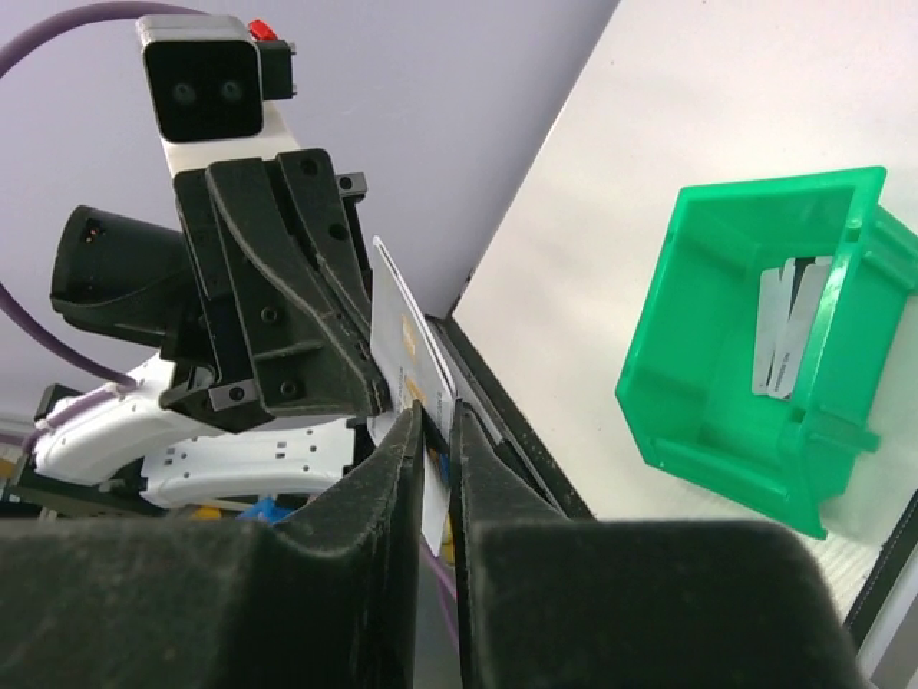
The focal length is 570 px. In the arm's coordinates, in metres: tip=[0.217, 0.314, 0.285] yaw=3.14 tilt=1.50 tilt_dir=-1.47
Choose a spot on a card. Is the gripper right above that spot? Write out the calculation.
Card: at (409, 339)
Spot straight below the gripper: (885, 548)
Offset right in the image ≈ 0.009 m (measured in the arm's xy plane; from this camera angle, the point appears left of the landing spot)
Offset up in the image ≈ 0.015 m
Image right, in the arm's axes = (cos(yaw), sin(yaw)) = (cos(3.14), sin(3.14)) = (-1.000, 0.002)
Image up, in the arm's axes = (-sin(yaw), cos(yaw)) = (-0.002, -1.000)
Move = offset right × image right + offset up × image up = 0.009 × (-1.000, 0.002) + 0.015 × (-0.002, -1.000) = (-0.009, -0.015) m
Target = tip + move = (0.217, 0.314) + (-0.009, -0.015) = (0.208, 0.299) m
Distance to move = √((-0.009)² + (-0.015)²) = 0.017 m
Lined up (within 0.02 m)? 0.017 < 0.02, so yes
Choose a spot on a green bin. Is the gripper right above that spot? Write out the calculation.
Green bin: at (746, 345)
Spot straight below the gripper: (885, 548)
Offset right in the image ≈ -0.033 m
Offset up in the image ≈ 0.140 m
Image right, in the arm's axes = (cos(yaw), sin(yaw)) = (cos(3.14), sin(3.14)) = (-1.000, 0.002)
Image up, in the arm's axes = (-sin(yaw), cos(yaw)) = (-0.002, -1.000)
Move = offset right × image right + offset up × image up = -0.033 × (-1.000, 0.002) + 0.140 × (-0.002, -1.000) = (0.033, -0.140) m
Target = tip + move = (0.217, 0.314) + (0.033, -0.140) = (0.250, 0.174) m
Distance to move = √(0.033² + (-0.140)²) = 0.144 m
Lined up (within 0.02 m)? 0.144 ≥ 0.02, so no
